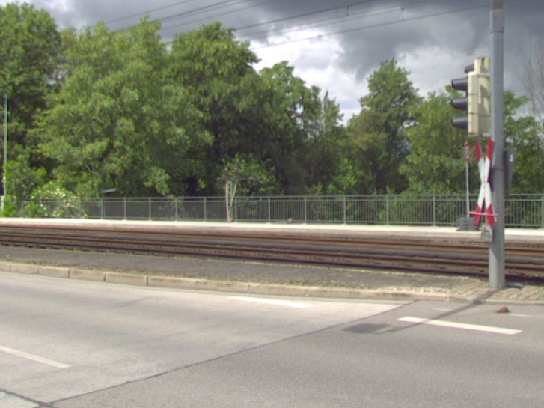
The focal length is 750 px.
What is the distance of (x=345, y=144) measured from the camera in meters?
66.1

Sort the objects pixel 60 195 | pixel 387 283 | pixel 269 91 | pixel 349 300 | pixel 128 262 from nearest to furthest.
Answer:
pixel 349 300
pixel 387 283
pixel 128 262
pixel 60 195
pixel 269 91

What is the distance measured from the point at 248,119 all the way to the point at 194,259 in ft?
139

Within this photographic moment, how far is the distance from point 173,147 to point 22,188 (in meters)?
9.84

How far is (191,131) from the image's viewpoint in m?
49.1

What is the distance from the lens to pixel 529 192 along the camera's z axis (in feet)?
101

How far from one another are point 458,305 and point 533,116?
23.7 metres

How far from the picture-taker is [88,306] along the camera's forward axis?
1080 cm

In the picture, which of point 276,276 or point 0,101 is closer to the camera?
point 276,276

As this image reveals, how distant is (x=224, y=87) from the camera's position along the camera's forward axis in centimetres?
5216

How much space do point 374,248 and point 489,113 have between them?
16.5 meters

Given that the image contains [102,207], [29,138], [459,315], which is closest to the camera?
[459,315]

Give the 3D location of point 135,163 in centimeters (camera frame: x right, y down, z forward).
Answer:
(-869, -248, 4746)

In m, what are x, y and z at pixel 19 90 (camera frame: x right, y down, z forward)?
(-20.12, -8.82, 59.34)

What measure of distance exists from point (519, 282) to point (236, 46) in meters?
45.9

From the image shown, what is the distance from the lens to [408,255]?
52.2 feet

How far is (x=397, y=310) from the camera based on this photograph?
955cm

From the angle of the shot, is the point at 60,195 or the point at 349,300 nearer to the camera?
the point at 349,300

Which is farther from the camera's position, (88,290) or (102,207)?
(102,207)

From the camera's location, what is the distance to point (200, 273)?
1321 cm

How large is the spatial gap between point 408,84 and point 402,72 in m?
1.56

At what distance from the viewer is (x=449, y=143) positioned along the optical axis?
31507 millimetres

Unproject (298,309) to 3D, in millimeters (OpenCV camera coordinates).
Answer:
(351, 1358, 9912)
